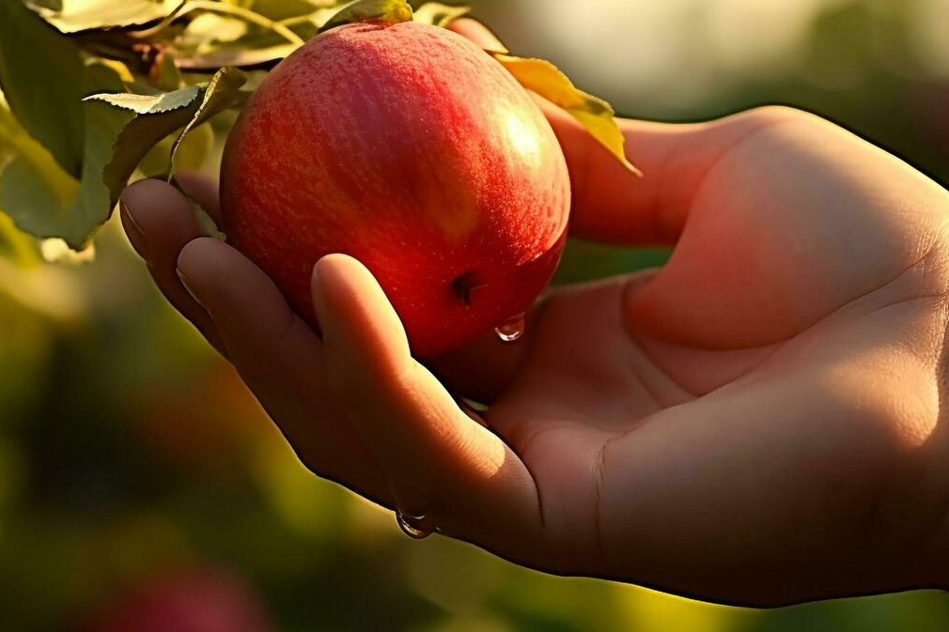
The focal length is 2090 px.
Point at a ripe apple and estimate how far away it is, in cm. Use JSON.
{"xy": [399, 177], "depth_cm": 44.2}
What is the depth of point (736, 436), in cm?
45.0
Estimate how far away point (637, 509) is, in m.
0.442
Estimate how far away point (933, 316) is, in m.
0.490
